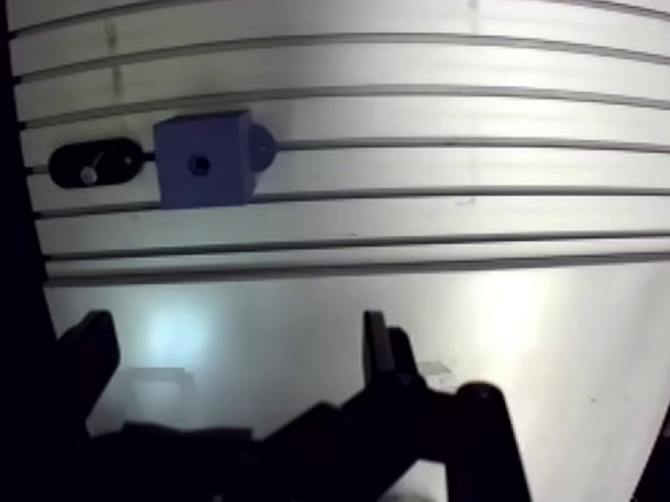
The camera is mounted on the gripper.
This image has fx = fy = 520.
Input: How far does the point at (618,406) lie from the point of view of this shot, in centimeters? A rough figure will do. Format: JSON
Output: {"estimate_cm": 59}
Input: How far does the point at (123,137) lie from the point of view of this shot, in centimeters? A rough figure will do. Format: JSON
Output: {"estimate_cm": 47}
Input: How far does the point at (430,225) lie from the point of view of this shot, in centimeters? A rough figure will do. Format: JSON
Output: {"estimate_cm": 51}
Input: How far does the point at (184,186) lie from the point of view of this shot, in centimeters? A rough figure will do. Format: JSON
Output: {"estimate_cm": 42}
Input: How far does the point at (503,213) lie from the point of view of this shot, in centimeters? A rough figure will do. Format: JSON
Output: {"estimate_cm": 50}
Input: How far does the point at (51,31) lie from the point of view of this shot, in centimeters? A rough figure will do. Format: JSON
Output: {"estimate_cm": 42}
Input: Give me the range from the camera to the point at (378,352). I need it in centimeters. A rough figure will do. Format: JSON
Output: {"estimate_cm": 14}
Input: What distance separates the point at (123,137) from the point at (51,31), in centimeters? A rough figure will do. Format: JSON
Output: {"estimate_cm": 14}
